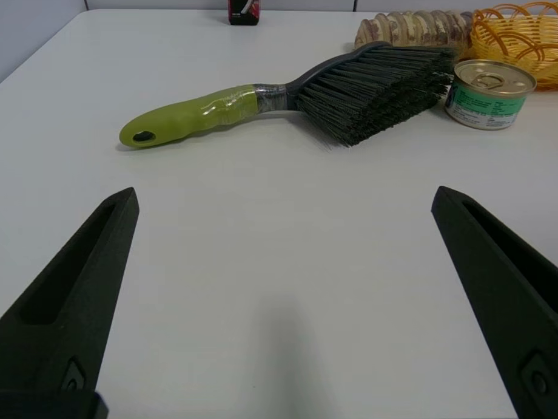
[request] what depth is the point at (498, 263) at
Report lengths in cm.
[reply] It's 9.2 cm away.
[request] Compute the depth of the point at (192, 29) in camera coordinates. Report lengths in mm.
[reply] I'd estimate 533 mm.
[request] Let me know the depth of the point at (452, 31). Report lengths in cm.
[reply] Maybe 43.9 cm.
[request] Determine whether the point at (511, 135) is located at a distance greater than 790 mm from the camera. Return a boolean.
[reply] false
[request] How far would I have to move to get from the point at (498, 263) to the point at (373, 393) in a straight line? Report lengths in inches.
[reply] I'd say 4.3 in.
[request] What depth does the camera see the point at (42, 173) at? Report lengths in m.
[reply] 0.286 m from the camera.
